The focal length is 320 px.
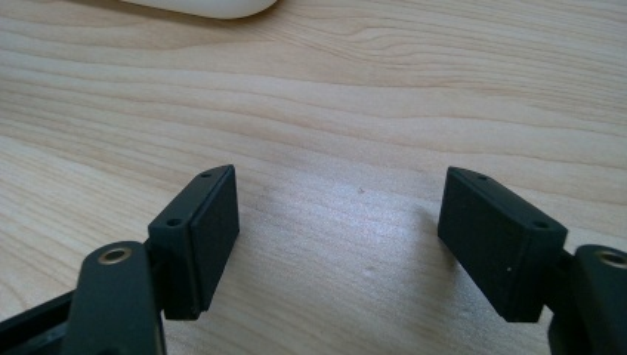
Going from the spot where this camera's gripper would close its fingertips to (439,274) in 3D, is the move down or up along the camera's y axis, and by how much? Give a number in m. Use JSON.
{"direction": "down", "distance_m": 0.023}

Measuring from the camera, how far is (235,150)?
4.64 inches

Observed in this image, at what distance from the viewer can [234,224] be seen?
0.10 meters

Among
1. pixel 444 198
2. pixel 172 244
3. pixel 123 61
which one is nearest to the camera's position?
pixel 172 244

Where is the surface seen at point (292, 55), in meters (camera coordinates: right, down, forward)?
(-0.009, -0.054, 0.142)

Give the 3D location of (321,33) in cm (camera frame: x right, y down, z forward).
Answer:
(0.4, -6.7, 14.9)

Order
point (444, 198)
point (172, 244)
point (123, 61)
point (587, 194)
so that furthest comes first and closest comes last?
1. point (123, 61)
2. point (587, 194)
3. point (444, 198)
4. point (172, 244)

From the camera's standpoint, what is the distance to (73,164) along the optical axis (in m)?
0.12

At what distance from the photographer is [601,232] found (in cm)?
10.3

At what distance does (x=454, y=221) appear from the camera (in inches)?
3.30

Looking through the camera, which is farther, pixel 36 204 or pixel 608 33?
pixel 608 33

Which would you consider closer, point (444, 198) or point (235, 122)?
point (444, 198)

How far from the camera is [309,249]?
0.10 m

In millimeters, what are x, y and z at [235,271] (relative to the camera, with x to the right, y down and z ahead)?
(-23, 29, 97)

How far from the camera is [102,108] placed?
0.418ft

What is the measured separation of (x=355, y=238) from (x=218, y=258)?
45 mm

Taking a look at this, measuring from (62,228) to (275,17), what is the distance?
124 mm

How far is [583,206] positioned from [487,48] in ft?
0.26

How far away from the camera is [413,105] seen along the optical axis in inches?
5.06

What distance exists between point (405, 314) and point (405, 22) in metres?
0.13

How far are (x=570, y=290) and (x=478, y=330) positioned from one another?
3.9 centimetres

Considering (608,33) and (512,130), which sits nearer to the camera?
(512,130)

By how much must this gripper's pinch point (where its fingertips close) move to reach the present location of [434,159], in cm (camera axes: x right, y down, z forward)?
(3.5, -1.3, 0.4)

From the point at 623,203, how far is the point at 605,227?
0.042 feet

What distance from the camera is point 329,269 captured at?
0.319 feet

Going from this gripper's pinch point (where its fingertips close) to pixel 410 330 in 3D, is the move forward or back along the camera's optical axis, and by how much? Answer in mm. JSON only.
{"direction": "back", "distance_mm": 23}

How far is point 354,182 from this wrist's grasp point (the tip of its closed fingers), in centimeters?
0.7
